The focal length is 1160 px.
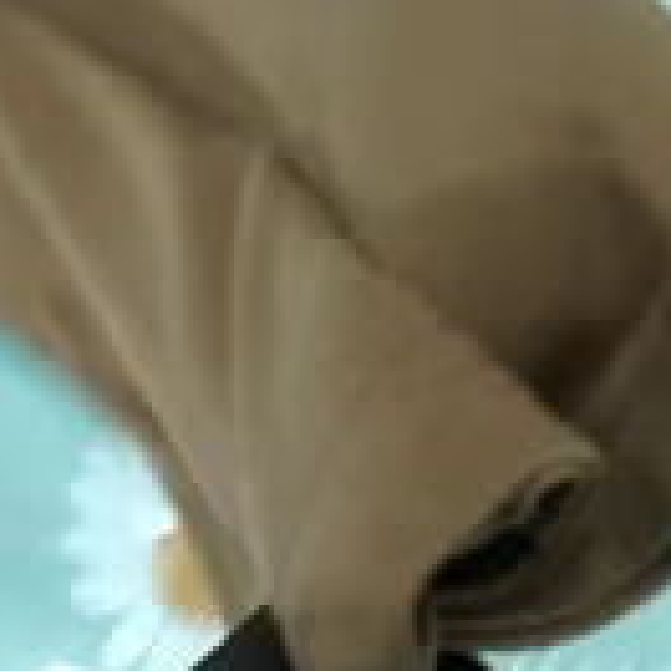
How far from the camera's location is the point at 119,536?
431mm

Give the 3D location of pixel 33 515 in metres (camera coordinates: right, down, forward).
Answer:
(-0.119, 0.071, 0.454)

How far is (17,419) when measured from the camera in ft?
1.471

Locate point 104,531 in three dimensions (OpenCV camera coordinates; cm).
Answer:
(-8.7, 7.4, 43.5)

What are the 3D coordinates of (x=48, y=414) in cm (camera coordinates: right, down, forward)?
(-10.9, 3.0, 44.0)

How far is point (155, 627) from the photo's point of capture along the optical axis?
16.86 inches

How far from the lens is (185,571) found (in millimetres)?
413

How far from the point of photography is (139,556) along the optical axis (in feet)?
1.401

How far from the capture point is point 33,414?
44.4 centimetres

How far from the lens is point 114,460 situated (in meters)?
0.426

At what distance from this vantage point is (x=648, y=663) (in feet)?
1.088

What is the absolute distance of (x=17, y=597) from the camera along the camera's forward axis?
0.469 metres
